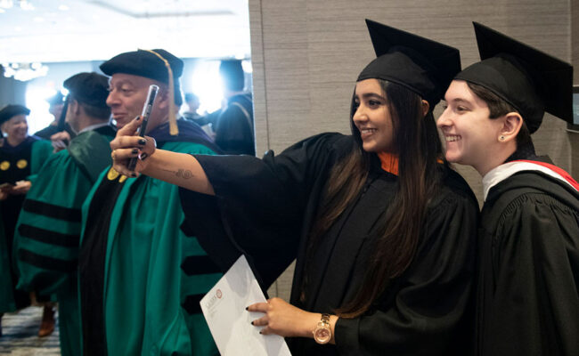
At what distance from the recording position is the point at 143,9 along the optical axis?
10.8 m

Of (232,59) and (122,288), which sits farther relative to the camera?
(232,59)

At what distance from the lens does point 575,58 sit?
218 cm

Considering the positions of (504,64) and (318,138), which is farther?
(318,138)

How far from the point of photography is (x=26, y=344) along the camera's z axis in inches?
157

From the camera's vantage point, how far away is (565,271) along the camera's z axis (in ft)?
3.58

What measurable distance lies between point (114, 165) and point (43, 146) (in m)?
3.36

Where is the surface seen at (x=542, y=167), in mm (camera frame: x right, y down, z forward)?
(666, -27, 1229)

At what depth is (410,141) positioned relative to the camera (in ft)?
4.62

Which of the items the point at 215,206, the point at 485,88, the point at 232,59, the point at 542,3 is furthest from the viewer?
the point at 232,59

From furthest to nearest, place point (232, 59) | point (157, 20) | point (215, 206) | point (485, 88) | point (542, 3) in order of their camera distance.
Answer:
point (157, 20)
point (232, 59)
point (542, 3)
point (215, 206)
point (485, 88)

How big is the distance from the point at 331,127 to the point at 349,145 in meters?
0.77

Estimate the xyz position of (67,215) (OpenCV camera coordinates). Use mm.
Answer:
(-1110, 189, 2328)

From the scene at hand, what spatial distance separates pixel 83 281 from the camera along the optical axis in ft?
6.29

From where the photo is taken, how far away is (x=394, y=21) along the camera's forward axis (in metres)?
2.29

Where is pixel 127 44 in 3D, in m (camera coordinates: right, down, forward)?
(-4.76, -3.95, 13.73)

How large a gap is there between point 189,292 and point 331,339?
0.62m

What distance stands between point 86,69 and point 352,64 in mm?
15511

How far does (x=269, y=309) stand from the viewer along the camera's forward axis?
4.58 feet

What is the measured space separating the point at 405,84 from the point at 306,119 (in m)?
1.01

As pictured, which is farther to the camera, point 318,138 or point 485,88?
point 318,138

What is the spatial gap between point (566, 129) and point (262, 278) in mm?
1694

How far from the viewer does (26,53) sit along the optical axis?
1448 centimetres
